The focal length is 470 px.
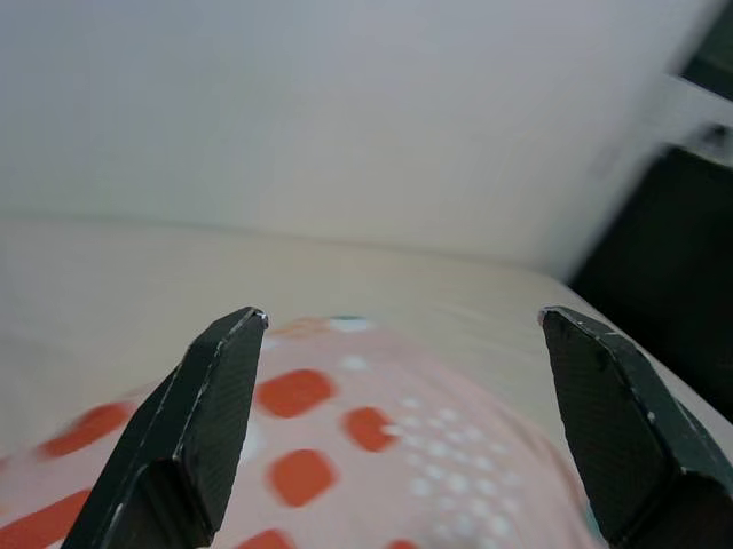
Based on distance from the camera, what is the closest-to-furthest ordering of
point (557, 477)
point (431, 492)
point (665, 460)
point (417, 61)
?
point (665, 460)
point (431, 492)
point (557, 477)
point (417, 61)

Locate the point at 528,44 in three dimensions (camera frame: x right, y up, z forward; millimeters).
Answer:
(291, 428, 853)

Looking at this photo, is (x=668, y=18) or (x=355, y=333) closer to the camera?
(x=355, y=333)

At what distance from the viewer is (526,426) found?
42.8cm

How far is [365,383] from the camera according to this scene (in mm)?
406

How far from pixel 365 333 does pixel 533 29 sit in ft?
2.265

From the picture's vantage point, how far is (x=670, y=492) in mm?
65

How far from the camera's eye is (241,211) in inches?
33.31

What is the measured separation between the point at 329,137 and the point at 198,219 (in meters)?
0.276

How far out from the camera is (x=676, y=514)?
66mm

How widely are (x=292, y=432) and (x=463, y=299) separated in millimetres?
626

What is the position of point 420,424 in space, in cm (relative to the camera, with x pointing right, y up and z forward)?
(4.1, -12.4, 38.3)

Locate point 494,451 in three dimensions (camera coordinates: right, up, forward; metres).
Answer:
(0.103, -0.149, 0.389)

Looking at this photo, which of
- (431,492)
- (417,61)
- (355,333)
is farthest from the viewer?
(417,61)

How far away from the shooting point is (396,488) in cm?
32.5

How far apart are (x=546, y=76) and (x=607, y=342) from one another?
0.956 meters

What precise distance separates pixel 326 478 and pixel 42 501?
0.548 feet

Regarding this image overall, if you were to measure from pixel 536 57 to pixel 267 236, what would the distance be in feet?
2.004

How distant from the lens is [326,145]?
32.91 inches

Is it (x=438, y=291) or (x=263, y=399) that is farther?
(x=438, y=291)

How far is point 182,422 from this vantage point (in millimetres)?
69

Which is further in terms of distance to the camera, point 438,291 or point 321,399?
point 438,291

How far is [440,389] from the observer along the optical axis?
432 millimetres
